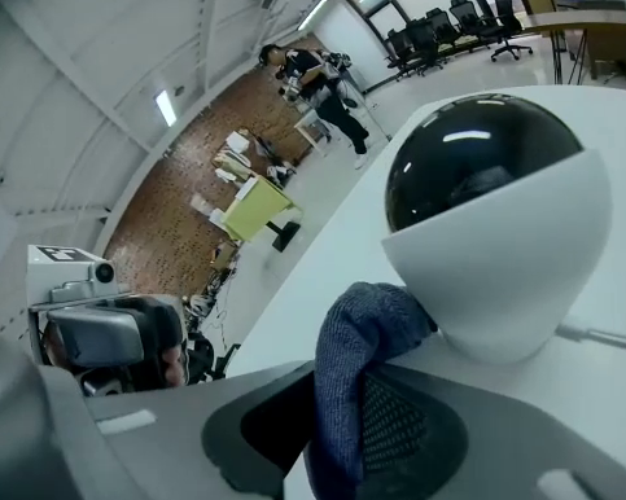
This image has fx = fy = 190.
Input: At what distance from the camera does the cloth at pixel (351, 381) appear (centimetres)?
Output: 7.4 cm
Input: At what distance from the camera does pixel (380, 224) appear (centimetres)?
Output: 20.8 cm
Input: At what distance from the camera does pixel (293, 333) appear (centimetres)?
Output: 21.1 cm
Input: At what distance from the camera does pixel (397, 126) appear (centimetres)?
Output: 220.5 cm
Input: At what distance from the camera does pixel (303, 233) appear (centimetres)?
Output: 226.5 cm
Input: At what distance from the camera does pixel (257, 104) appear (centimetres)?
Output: 391.2 cm
